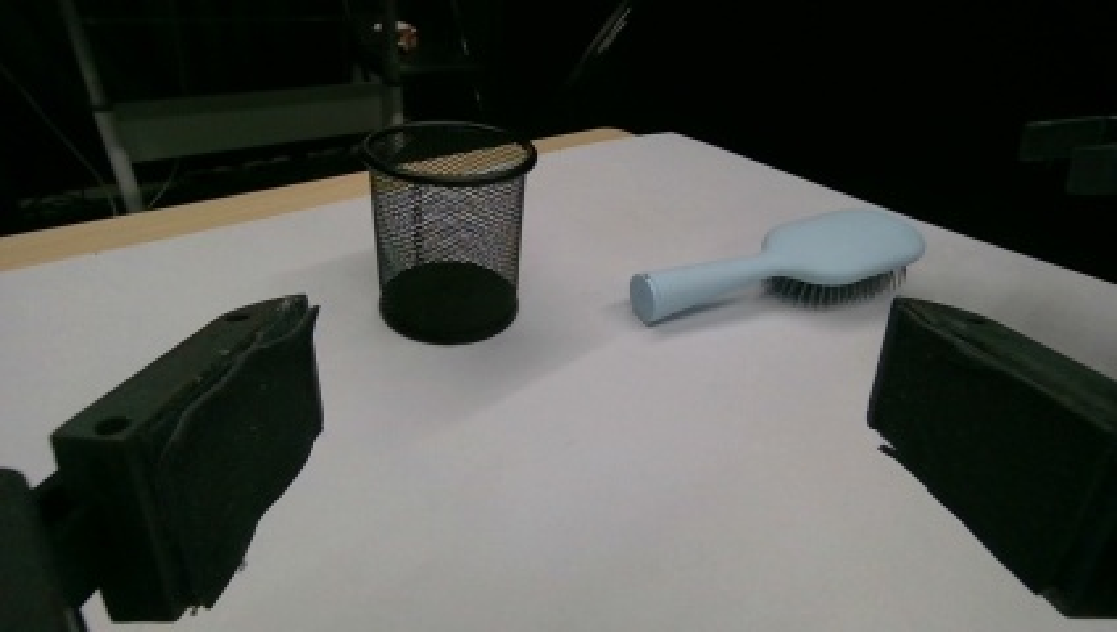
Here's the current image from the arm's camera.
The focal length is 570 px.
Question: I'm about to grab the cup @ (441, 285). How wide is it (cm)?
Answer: 7.5 cm

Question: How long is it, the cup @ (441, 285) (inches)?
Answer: 4.9 in

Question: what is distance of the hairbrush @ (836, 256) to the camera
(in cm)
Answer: 37.5 cm

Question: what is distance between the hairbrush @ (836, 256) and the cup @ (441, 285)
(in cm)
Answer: 25.7 cm

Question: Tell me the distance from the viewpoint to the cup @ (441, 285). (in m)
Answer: 0.299 m

